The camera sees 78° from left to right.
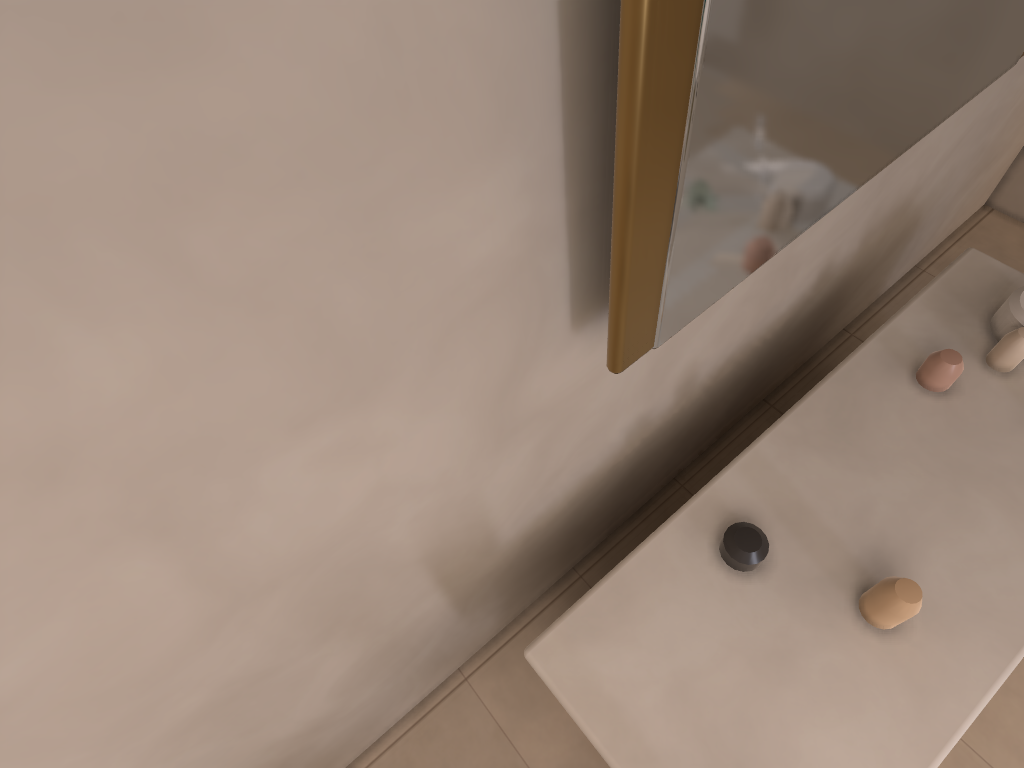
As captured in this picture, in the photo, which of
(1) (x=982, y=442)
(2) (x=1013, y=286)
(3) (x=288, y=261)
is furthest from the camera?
(2) (x=1013, y=286)

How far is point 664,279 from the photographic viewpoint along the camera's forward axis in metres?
1.094

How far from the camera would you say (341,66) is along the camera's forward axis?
644mm

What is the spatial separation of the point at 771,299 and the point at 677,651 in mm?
1147

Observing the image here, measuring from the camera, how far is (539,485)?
69.34 inches

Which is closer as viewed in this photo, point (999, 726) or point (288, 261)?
point (288, 261)

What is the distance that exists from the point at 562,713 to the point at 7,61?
2.414 meters

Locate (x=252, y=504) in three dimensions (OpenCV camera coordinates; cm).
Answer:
(-41.2, 19.2, 99.6)

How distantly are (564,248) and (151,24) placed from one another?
71.0cm

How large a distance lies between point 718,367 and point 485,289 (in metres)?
1.356

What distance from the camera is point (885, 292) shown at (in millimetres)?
3197

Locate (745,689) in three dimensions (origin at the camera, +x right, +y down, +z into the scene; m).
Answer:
(0.582, 0.762, 1.562)

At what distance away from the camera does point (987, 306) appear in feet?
6.902

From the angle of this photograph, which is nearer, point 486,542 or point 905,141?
point 905,141

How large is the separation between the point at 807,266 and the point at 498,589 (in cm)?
150.1

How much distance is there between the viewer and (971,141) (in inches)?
96.07

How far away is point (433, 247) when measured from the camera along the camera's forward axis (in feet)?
2.938

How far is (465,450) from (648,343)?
44.5 cm

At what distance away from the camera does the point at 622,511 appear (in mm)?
2553

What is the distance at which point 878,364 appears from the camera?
2026 millimetres

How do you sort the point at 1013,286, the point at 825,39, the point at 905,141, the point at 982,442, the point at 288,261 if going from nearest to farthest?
the point at 288,261 → the point at 825,39 → the point at 905,141 → the point at 982,442 → the point at 1013,286

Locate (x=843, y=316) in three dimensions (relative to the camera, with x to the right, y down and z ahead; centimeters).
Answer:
(155.1, -31.6, 293.3)

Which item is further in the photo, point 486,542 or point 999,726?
point 999,726
